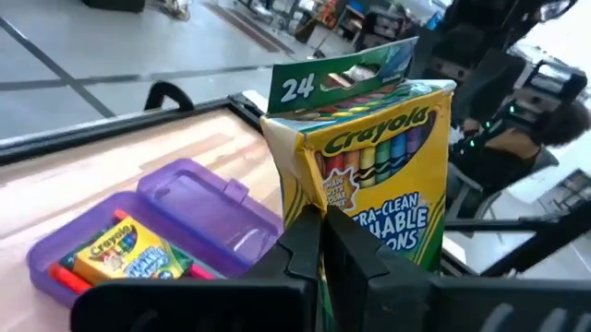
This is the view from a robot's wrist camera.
Between the spot at x=352, y=112 and the spot at x=116, y=100, the nearer to the camera turns out to be the spot at x=352, y=112.
The spot at x=202, y=83 appears at a camera distance of 274.2 centimetres.
The scene depth at the spot at x=535, y=144 is 24.3 centimetres.
